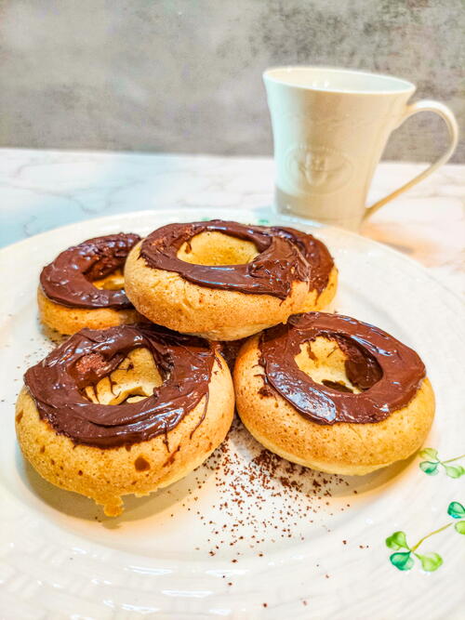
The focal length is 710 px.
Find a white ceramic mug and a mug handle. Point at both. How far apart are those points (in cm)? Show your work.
White ceramic mug: at (338, 138), depth ~ 37.0 cm
Mug handle: at (438, 162), depth ~ 39.1 cm
Offset across the image ~ 5.9 cm
Depth offset = 39.1 - 37.0 = 2.1 cm
Straight-line distance = sqrt(offset across the image**2 + depth offset**2) = sqrt(5.9**2 + 2.1**2) = 6.3 cm
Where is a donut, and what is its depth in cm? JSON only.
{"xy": [124, 412], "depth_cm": 27.2}
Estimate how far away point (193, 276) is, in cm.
29.2
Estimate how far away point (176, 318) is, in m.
0.294
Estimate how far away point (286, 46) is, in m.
0.493
